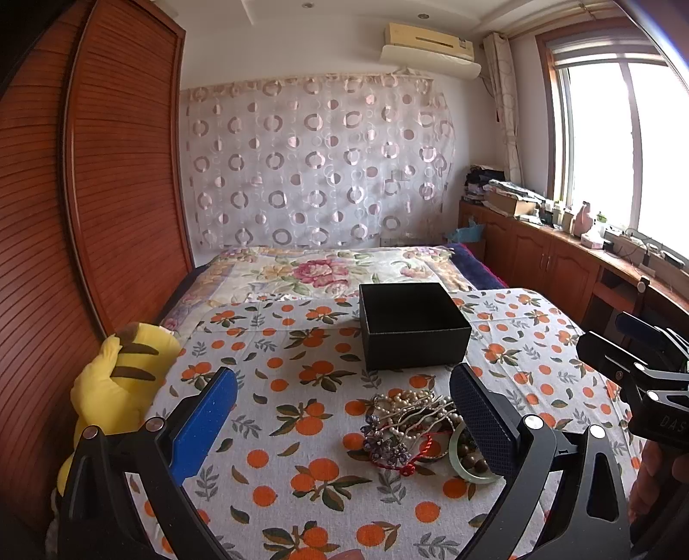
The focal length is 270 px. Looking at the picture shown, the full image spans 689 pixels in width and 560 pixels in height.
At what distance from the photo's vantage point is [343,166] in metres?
1.98

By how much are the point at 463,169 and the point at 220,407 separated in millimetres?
2539

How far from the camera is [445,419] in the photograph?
0.24 meters

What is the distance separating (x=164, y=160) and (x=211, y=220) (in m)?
1.16

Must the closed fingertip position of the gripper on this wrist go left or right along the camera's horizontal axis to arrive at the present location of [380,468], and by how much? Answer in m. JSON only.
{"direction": "right", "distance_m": 0.033}

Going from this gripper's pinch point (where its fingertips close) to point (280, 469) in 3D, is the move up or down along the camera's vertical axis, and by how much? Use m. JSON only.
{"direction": "down", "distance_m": 0.124}

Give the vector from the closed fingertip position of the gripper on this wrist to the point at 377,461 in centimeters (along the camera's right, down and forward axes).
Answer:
(3.1, 11.8, 7.4)

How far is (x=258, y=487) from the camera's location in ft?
0.58

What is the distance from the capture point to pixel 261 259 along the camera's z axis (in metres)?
1.38

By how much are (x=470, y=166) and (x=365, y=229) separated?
117.6 centimetres

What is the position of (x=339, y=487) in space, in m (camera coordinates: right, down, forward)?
(-0.004, 0.166, 0.182)

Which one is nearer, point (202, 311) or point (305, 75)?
point (202, 311)

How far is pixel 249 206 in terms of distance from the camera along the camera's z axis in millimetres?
2031

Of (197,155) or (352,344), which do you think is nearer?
(352,344)

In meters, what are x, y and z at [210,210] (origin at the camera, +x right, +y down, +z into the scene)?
(-1.144, -0.705, 1.986)

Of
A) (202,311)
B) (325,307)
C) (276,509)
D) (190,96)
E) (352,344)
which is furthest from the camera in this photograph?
(190,96)

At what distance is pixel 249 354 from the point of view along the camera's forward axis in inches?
13.52

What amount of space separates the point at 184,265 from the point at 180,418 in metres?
1.37

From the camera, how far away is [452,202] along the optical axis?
7.132 feet

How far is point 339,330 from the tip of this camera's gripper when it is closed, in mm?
262

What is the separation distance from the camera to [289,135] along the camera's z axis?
180.7 centimetres

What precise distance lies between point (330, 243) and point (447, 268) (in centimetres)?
119.2

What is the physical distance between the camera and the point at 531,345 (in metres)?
0.33

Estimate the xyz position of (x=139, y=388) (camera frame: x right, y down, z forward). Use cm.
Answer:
(-39.2, 18.3, 37.2)

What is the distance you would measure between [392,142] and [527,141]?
118.7 centimetres

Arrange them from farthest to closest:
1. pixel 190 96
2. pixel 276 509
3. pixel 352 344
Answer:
1. pixel 190 96
2. pixel 352 344
3. pixel 276 509

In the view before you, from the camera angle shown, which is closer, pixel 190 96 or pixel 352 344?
pixel 352 344
